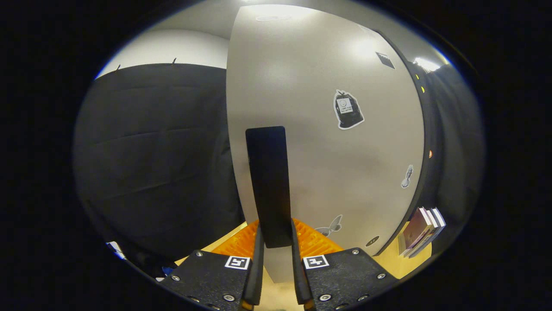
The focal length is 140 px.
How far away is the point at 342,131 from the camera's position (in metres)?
0.15

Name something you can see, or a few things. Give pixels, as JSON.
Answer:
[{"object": "light grey cabinet door", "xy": [336, 172]}, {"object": "tall black handle", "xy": [268, 181]}, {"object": "wooden tabletop", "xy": [388, 261]}]

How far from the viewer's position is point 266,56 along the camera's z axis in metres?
0.12
